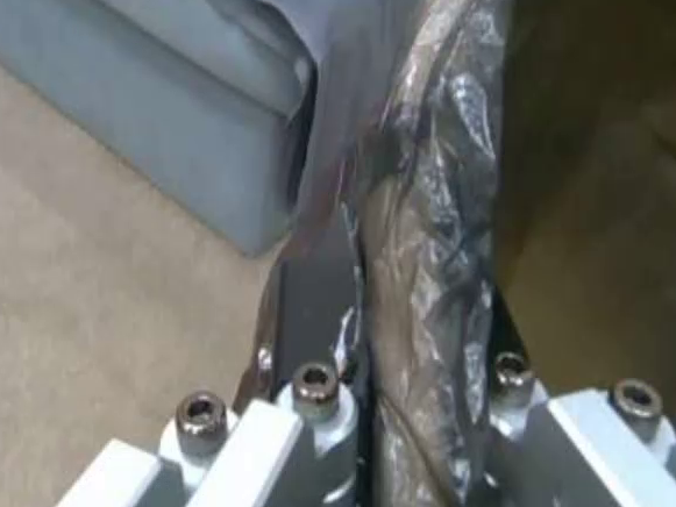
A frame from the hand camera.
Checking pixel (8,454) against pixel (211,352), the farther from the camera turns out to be pixel (211,352).
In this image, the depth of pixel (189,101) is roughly 64.8 cm.
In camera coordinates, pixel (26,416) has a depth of 51.6 cm.
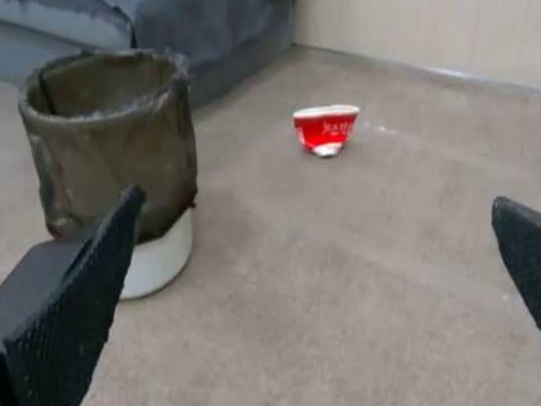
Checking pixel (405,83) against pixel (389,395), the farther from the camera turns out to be pixel (405,83).
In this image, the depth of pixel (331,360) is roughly 58.6 cm.
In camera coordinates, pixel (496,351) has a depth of 58.1 cm.
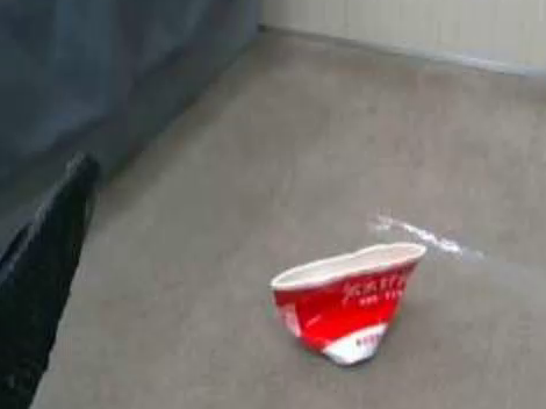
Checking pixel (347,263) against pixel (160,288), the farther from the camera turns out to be pixel (160,288).
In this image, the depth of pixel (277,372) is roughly 60.5 cm.
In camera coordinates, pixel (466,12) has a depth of 104.6 cm.
